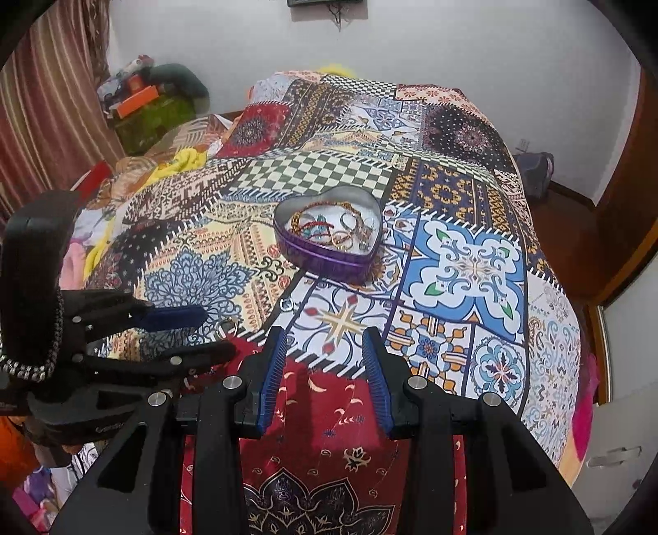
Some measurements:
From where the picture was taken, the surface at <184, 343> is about 0.180 metres away.
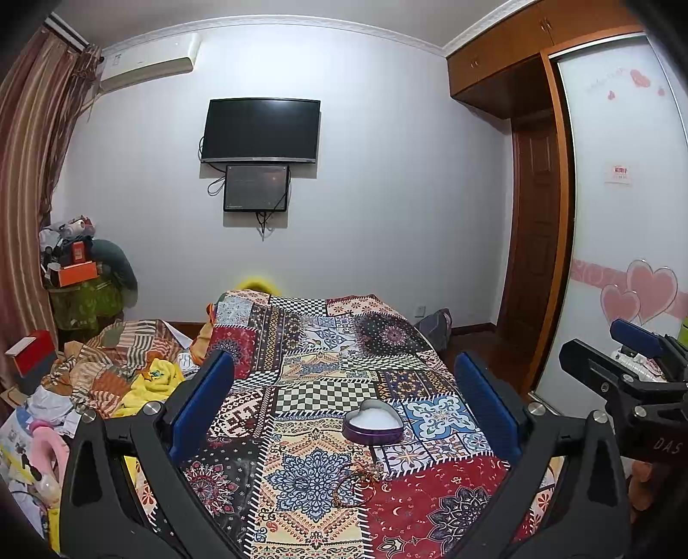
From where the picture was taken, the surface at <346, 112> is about 1.546 metres away.
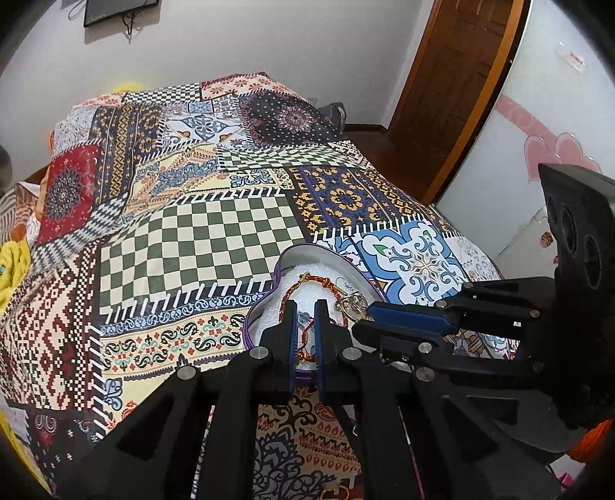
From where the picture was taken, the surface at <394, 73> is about 1.532 metres away.
